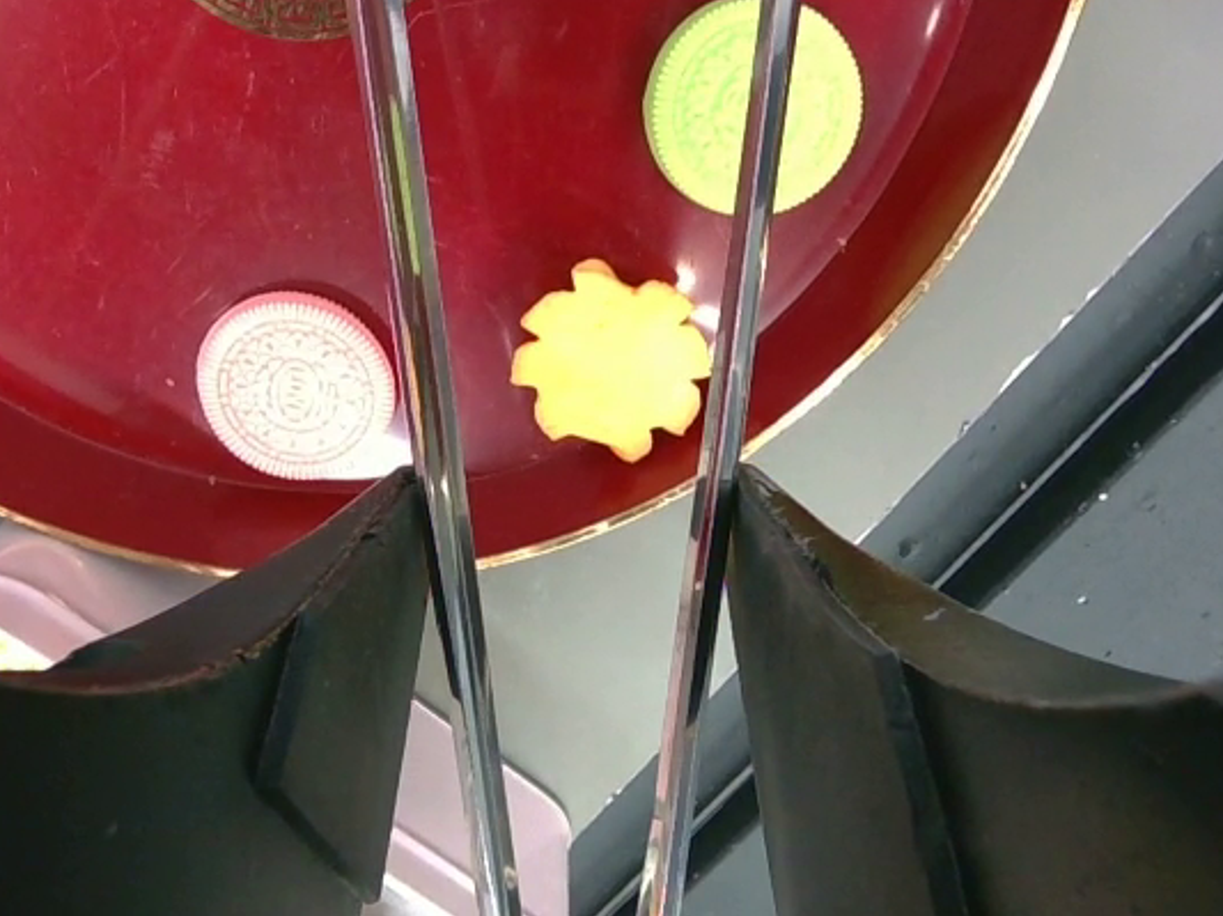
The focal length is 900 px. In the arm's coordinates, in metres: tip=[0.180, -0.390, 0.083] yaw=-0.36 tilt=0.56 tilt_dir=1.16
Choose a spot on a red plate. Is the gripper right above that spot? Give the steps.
Red plate: at (30, 161)
Spot straight below the gripper: (570, 388)
Error right in the image ~ -0.116 m
Error up in the image ~ 0.049 m
Image right, in the arm's axes = (cos(yaw), sin(yaw)) = (cos(-0.36), sin(-0.36)) = (0.936, -0.352)
Image up, in the arm's axes = (-sin(yaw), cos(yaw)) = (0.352, 0.936)
Move = error right * image right + error up * image up = -0.116 * (0.936, -0.352) + 0.049 * (0.352, 0.936) = (-0.091, 0.087) m
New position = tip + move = (0.180, -0.390) + (-0.091, 0.087) = (0.089, -0.303) m
Length of the move = sqrt((-0.091)**2 + 0.087**2) = 0.126 m
Lined up (within 0.02 m)? 0.126 >= 0.02, so no
